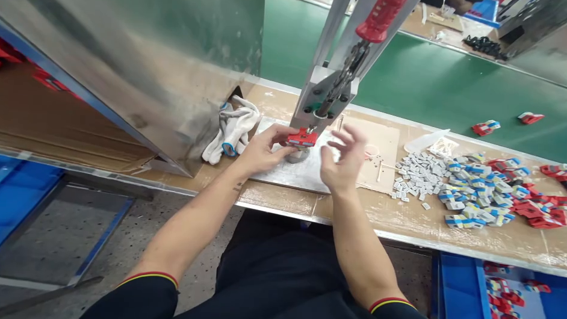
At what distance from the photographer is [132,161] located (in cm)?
27.6

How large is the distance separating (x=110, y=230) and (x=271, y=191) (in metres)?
0.913

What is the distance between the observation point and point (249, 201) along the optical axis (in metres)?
0.358

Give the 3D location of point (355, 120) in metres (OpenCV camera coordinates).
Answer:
(0.186, -0.128, 0.497)

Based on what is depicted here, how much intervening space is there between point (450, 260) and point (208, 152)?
2.632 feet

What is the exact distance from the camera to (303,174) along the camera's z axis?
1.248 feet

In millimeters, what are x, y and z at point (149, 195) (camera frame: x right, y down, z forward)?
(-731, 266, 1021)

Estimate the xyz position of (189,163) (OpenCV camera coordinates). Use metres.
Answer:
(-0.158, 0.011, 0.322)

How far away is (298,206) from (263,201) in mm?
71

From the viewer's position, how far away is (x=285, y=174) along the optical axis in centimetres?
37.6

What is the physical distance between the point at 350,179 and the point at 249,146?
17.9 cm

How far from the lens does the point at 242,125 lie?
0.370 m

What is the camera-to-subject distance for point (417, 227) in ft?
1.233

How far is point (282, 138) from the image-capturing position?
0.345 metres

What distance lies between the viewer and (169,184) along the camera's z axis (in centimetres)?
35.0

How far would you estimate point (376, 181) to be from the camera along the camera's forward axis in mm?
413

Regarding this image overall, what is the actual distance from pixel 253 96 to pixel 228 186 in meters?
0.330
